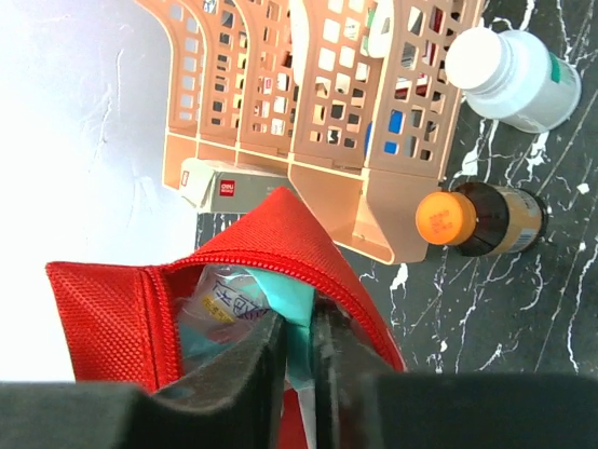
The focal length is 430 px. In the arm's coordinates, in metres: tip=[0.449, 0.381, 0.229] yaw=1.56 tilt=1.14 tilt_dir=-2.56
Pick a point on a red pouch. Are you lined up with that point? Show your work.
Red pouch: pixel (116, 310)
Where the gripper would land if lowered vertically: (301, 310)
Gap right in the image ≈ -0.006 m
Gap up in the image ≈ 0.005 m
Image right, in the arm's axes = (cos(yaw), sin(yaw)) = (cos(1.56), sin(1.56)) = (0.011, 1.000)
Image up, in the arm's axes = (-sin(yaw), cos(yaw)) = (-1.000, 0.011)
Move = gap right × image right + gap up × image up = -0.006 × (0.011, 1.000) + 0.005 × (-1.000, 0.011) = (-0.005, -0.006) m
New position = tip + move = (0.449, 0.381) + (-0.005, -0.006) = (0.444, 0.375) m
Length of the move = √((-0.005)² + (-0.006)²) = 0.008 m
Lined up (within 0.02 m)? 0.008 < 0.02, so yes
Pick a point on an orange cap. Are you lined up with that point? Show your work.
Orange cap: pixel (445, 216)
Where the gripper would land if lowered vertically: (301, 310)
Gap right in the image ≈ -0.009 m, after correcting for the viewing angle (in raw pixels, the point is right of the landing spot)
Gap up in the image ≈ 0.040 m
Image right, in the arm's axes = (cos(yaw), sin(yaw)) = (cos(1.56), sin(1.56)) = (0.011, 1.000)
Image up, in the arm's axes = (-sin(yaw), cos(yaw)) = (-1.000, 0.011)
Move = gap right × image right + gap up × image up = -0.009 × (0.011, 1.000) + 0.040 × (-1.000, 0.011) = (-0.040, -0.009) m
New position = tip + move = (0.449, 0.381) + (-0.040, -0.009) = (0.409, 0.372) m
Length of the move = √((-0.040)² + (-0.009)²) = 0.041 m
Lined up (within 0.02 m)? 0.041 ≥ 0.02, so no
